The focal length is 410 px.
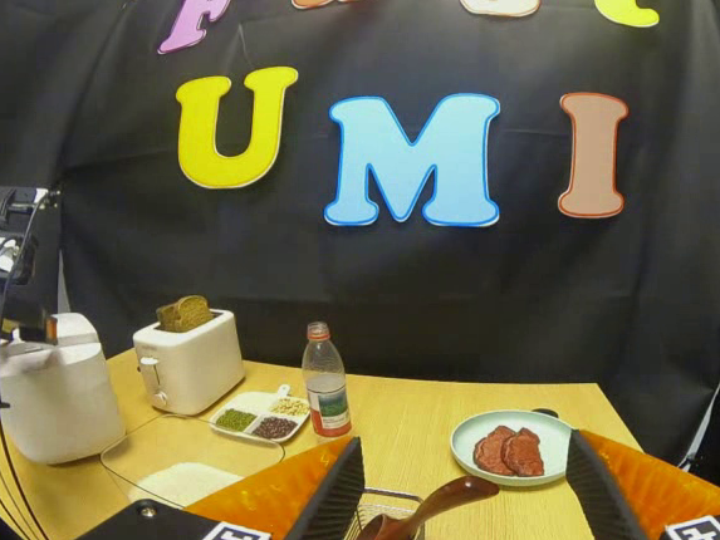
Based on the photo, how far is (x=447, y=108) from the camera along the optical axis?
0.733 meters

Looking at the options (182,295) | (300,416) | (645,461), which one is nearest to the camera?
(645,461)

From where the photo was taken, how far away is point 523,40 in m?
0.671

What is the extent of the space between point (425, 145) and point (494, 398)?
57.3 cm

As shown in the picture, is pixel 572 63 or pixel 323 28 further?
pixel 323 28

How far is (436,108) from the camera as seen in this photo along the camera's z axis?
740mm

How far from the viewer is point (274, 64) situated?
805mm

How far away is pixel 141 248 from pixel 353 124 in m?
0.653

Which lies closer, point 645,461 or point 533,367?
point 645,461

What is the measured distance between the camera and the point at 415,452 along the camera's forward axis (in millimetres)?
542

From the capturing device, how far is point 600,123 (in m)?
0.653

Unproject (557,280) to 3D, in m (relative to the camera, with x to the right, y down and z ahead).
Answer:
(0.387, 0.025, 0.730)

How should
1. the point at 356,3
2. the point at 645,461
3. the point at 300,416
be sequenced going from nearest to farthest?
the point at 645,461
the point at 300,416
the point at 356,3

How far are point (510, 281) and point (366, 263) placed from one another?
0.966 ft

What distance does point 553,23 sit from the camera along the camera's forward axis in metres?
0.646

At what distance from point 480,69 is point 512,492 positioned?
0.846 metres

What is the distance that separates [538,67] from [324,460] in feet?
2.802

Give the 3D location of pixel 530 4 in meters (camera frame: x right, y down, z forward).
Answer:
(0.328, -0.678, 0.652)

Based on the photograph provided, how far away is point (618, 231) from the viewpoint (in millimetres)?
680

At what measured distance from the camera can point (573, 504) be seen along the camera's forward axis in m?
0.362

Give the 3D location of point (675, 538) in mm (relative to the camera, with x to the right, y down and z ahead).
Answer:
(63, 69, 48)

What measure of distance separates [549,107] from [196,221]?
828mm

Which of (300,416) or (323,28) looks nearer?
(300,416)
